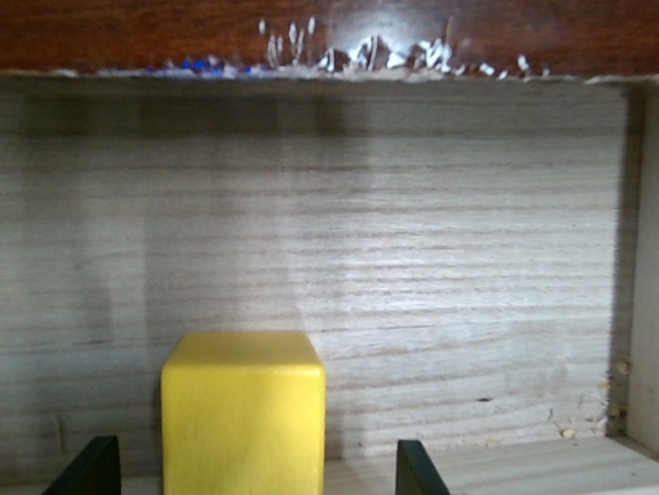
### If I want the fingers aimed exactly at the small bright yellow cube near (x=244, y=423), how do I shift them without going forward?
left: 0.4cm; up: 1.8cm

